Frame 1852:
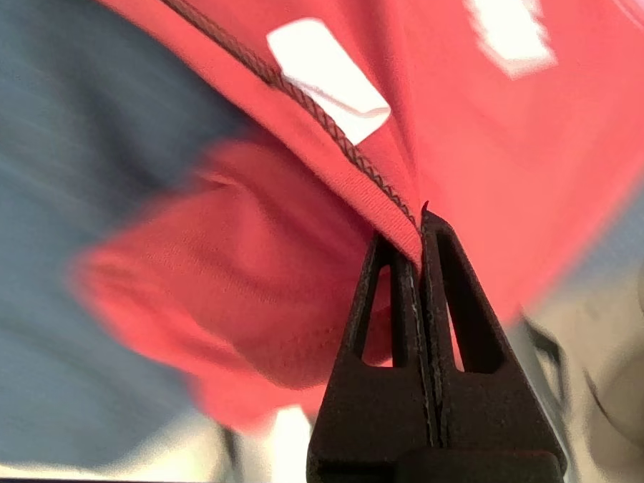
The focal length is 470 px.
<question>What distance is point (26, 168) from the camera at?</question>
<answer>6.6 inches</answer>
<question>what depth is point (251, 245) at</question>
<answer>6.5 inches</answer>
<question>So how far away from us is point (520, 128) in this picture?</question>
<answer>7.9 inches</answer>
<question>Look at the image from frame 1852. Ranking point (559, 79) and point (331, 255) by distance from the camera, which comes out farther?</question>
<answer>Point (559, 79)</answer>
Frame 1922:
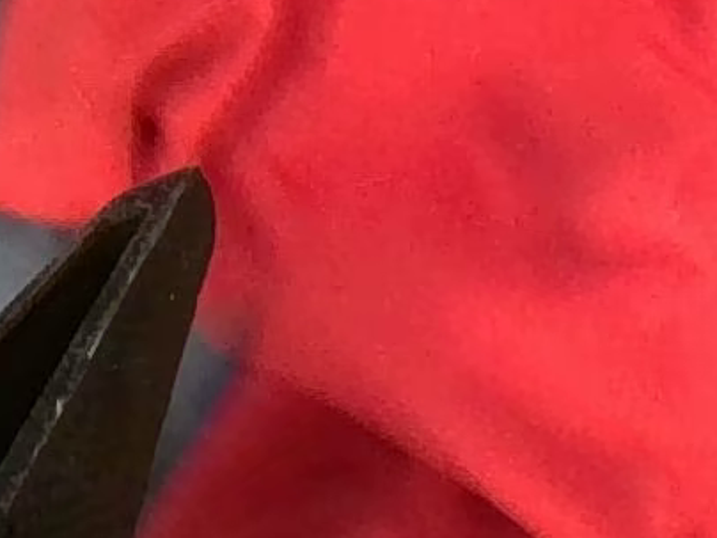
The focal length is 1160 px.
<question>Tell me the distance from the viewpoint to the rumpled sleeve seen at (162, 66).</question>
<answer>6.0 inches</answer>
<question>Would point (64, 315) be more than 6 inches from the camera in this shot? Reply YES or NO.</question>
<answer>NO</answer>
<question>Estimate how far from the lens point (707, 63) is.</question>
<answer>6.5 inches</answer>
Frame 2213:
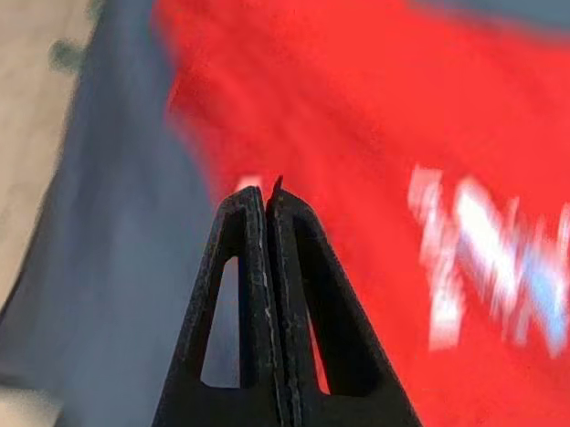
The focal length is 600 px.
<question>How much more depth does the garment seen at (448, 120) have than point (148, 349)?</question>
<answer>3.1 inches</answer>
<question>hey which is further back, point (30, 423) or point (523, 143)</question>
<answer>Point (30, 423)</answer>
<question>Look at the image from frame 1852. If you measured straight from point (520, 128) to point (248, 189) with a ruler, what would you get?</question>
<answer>4.9 inches</answer>
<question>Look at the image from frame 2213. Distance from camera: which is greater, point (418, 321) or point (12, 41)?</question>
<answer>Point (12, 41)</answer>
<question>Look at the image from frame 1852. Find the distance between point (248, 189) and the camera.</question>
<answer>6.5 inches</answer>
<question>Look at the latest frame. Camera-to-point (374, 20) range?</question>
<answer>17.6 inches</answer>
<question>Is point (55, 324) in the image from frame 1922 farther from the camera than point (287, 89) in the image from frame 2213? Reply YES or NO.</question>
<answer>NO</answer>
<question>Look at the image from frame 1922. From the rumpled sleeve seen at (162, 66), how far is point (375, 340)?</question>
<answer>1.8 inches</answer>
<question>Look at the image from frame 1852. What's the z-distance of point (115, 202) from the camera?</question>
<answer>6.9 inches</answer>
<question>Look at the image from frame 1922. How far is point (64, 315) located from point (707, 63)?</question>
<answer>4.2 inches</answer>
